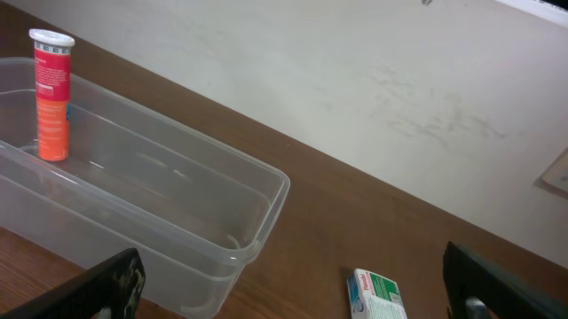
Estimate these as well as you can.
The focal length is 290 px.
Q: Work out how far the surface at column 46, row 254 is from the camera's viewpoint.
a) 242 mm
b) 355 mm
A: a)
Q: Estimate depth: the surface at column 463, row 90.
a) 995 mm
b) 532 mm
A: b)
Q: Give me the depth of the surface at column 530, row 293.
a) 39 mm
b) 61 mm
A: b)
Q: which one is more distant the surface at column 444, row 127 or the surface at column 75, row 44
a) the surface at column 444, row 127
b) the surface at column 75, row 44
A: b)
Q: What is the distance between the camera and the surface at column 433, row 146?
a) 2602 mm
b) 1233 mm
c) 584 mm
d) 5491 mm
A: c)
